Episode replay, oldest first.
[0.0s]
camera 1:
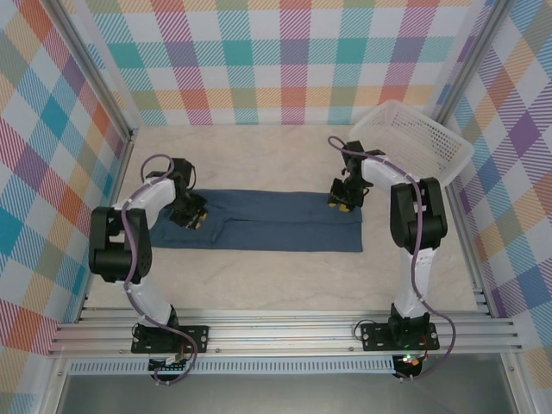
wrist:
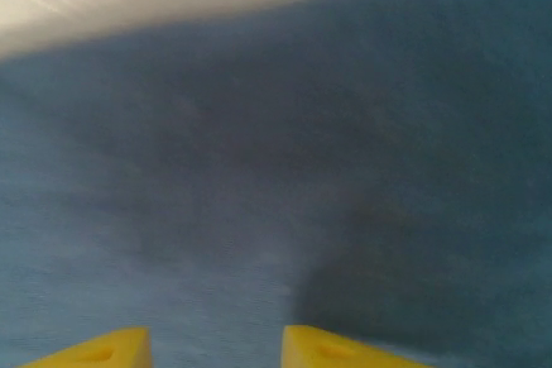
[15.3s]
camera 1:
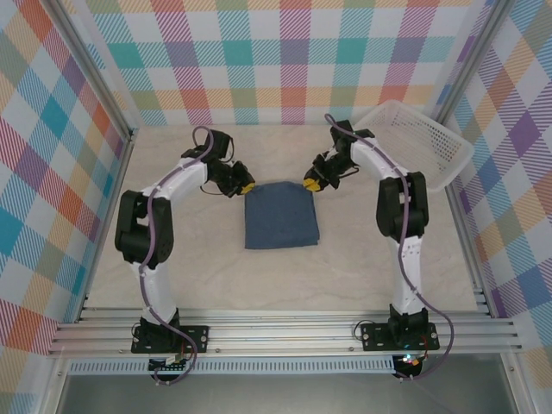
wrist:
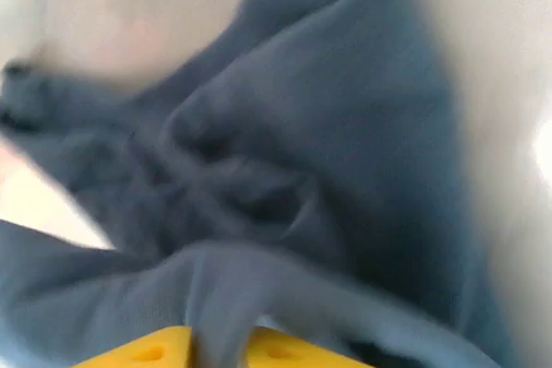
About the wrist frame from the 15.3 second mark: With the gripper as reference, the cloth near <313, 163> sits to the right.
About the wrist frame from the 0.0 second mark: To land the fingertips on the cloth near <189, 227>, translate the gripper 0.5cm left, 1.5cm up and 1.9cm forward.
